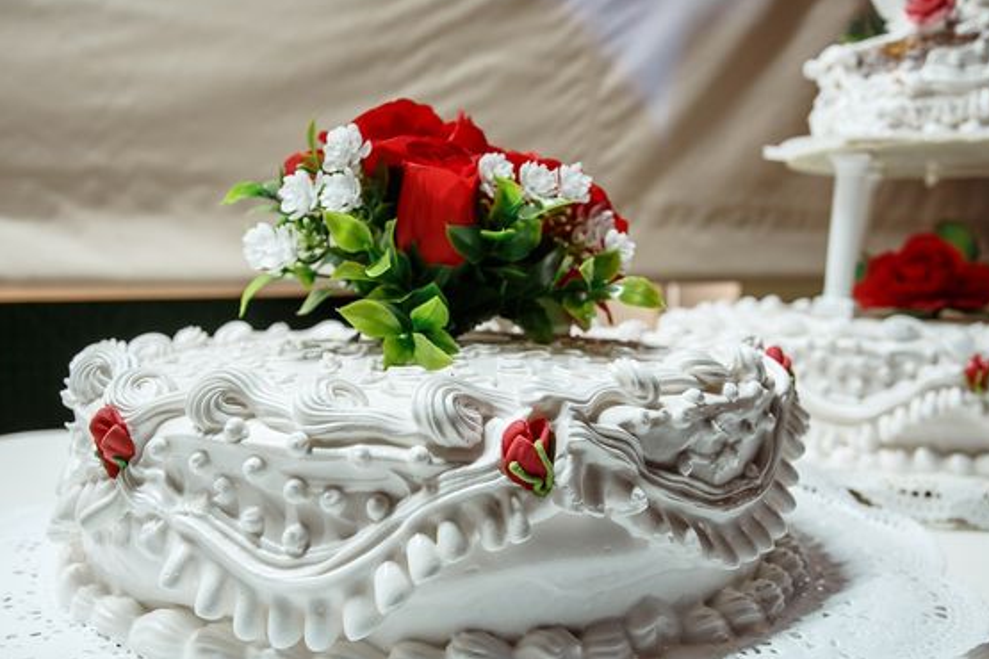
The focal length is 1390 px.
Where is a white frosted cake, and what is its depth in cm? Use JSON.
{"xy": [423, 504], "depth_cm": 48.4}
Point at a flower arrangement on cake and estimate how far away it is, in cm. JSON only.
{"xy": [439, 232], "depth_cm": 57.4}
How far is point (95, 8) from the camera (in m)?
0.976
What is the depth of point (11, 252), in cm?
95.1
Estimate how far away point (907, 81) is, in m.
0.829
